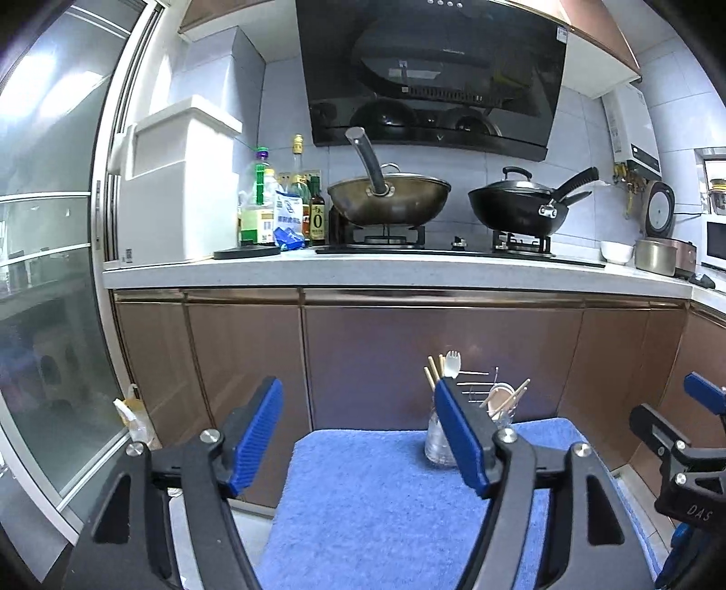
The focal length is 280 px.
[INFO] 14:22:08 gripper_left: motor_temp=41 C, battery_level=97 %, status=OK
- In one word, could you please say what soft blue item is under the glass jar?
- Towel
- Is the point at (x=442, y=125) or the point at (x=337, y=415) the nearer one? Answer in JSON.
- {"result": "point at (x=337, y=415)"}
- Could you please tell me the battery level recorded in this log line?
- The recorded battery level is 97 %.
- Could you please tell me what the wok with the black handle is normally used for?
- It is normally used for cooking food, such as by stir-frying.
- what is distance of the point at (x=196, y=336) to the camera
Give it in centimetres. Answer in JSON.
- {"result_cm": 50.6}
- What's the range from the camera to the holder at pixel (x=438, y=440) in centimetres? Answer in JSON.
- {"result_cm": 40.9}
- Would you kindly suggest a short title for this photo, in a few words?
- Gripper view of a kitchen
